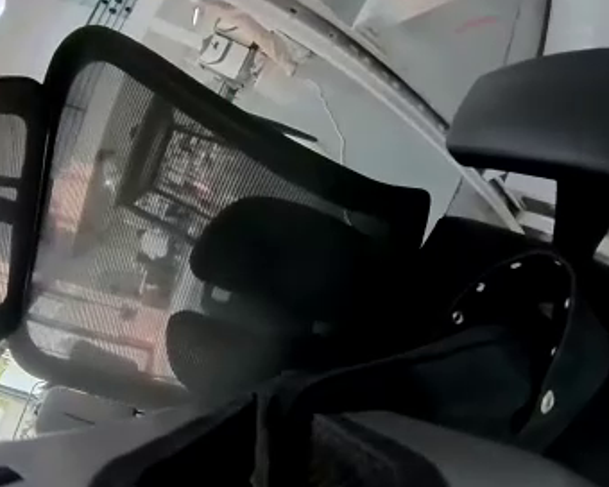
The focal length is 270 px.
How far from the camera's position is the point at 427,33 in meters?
0.30

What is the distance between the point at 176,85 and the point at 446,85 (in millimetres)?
378

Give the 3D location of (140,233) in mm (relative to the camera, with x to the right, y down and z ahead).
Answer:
(-215, -16, 320)

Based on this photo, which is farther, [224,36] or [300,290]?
[224,36]

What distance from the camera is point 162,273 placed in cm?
33.5

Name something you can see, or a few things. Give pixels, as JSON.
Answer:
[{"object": "bag", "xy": [500, 344]}]

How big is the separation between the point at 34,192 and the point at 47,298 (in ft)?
0.55

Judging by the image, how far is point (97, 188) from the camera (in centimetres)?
29.9

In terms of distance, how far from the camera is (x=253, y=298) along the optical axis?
361 mm

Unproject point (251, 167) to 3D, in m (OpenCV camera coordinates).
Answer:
(-0.063, -0.094, 0.323)

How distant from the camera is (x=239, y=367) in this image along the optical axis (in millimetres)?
384

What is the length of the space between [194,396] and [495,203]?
0.75 m

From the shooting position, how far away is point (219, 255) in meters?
0.34

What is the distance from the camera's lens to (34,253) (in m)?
0.29

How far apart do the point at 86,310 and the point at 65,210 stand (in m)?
0.15

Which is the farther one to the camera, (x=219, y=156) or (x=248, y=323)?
(x=248, y=323)

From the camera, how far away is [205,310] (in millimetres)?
354
